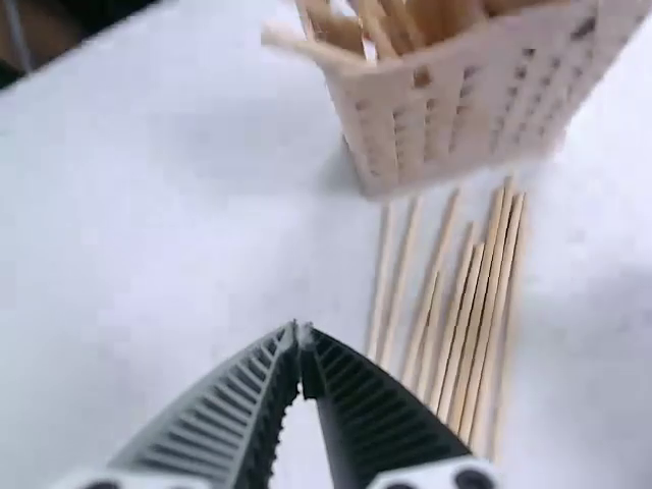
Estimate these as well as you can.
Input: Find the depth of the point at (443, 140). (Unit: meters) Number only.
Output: 0.279
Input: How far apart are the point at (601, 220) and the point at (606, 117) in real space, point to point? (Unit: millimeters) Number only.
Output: 84
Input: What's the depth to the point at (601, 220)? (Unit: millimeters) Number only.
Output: 321
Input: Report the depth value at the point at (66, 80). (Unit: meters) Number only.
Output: 0.462
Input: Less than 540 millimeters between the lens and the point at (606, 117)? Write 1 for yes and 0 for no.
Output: 1
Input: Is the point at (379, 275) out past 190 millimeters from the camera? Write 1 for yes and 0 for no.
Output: 1
